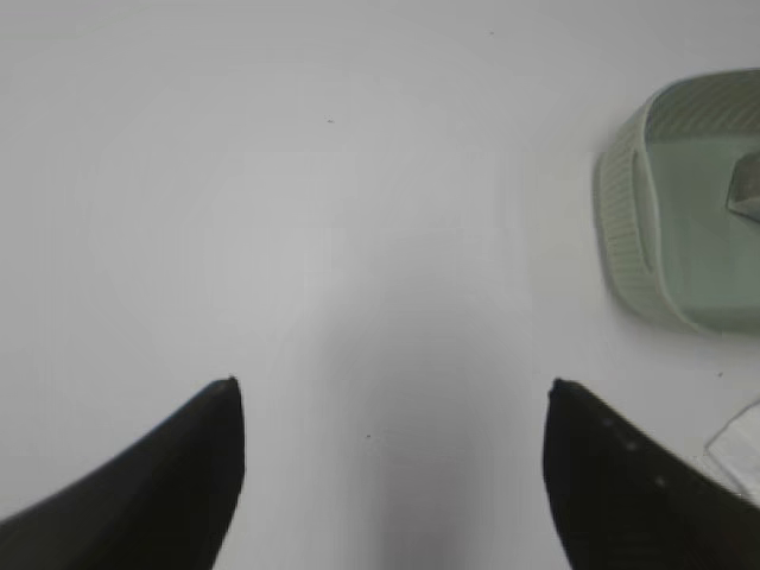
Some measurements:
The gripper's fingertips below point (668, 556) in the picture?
no
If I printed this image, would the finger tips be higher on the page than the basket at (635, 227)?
no
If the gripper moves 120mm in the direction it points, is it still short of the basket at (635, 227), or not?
yes
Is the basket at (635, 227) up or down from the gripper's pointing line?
down
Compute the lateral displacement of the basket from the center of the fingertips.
right 140mm
